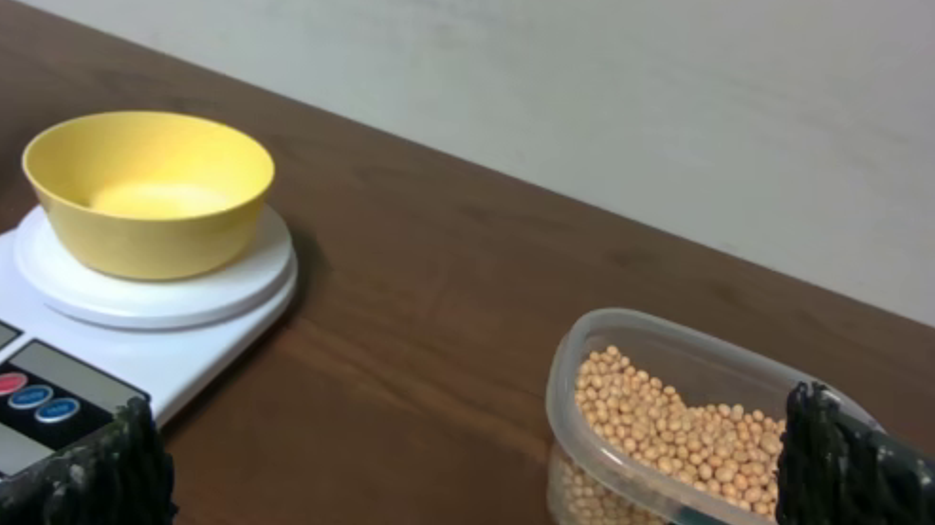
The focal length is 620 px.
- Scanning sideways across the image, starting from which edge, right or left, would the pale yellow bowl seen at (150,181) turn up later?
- Right.
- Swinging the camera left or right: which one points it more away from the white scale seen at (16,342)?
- Right.
